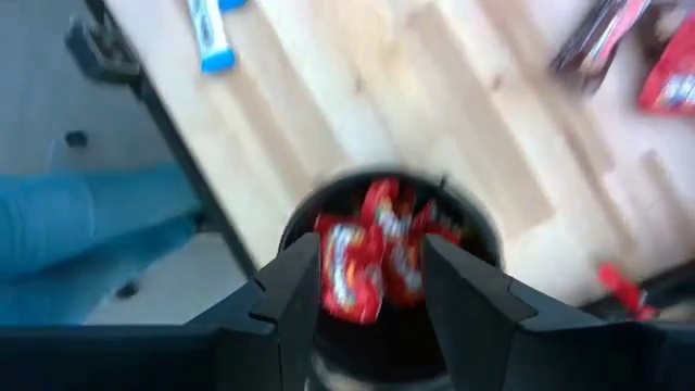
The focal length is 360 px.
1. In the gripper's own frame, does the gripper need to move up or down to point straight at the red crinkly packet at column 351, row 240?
Down
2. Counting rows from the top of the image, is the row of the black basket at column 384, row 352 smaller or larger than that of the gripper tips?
Larger
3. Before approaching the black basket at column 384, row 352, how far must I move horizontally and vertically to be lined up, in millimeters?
18 mm right and 147 mm down
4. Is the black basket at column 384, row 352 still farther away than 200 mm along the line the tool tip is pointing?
No
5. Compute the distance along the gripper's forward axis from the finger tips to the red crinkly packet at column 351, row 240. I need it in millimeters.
Around 133 mm
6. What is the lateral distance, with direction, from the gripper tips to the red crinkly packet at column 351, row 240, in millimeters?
7 mm left
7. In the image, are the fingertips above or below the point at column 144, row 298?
Above
